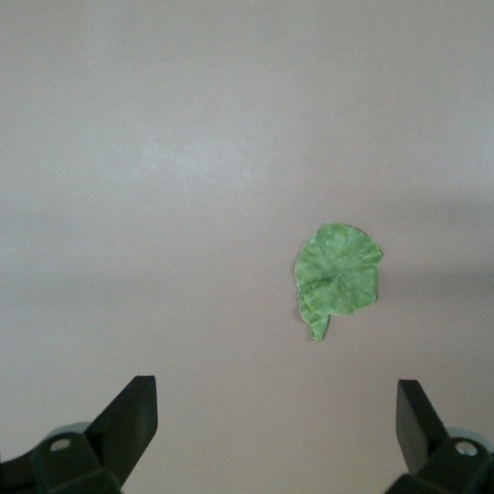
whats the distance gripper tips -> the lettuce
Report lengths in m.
Around 0.342 m.

